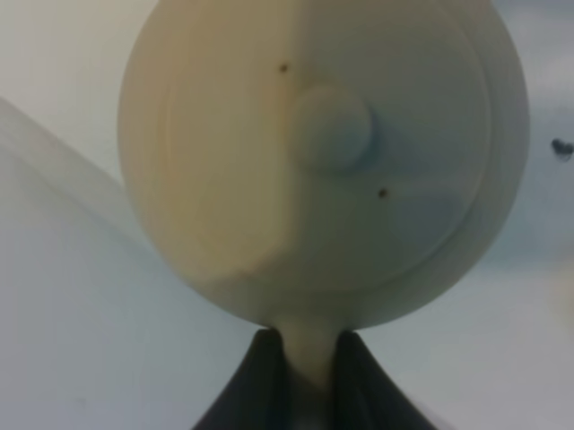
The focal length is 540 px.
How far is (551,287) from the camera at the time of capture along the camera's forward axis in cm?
22.1

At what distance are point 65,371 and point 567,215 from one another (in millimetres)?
293

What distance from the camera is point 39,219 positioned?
334 millimetres

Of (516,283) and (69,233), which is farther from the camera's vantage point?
(69,233)

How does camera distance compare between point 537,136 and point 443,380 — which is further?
point 443,380

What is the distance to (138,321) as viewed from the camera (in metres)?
0.331

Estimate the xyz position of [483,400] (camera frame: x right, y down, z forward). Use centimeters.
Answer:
(11.2, 10.7, 31.1)

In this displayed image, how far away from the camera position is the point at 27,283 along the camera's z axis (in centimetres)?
33.7

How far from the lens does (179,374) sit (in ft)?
1.093

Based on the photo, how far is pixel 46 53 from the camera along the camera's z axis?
0.295 m

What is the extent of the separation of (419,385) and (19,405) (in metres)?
0.250

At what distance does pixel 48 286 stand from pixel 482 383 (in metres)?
0.258

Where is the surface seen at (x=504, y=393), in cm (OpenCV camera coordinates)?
(11.7, 9.8, 29.5)

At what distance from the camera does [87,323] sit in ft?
1.091

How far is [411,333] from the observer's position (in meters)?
0.306

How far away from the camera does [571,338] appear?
9.28 inches

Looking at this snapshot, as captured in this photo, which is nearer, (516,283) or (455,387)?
(516,283)

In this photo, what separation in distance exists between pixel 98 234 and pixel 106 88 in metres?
0.089

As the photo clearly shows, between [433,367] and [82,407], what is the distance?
215 millimetres

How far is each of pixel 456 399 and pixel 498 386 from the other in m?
0.038

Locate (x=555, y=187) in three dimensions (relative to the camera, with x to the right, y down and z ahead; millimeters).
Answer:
(92, -8, 188)
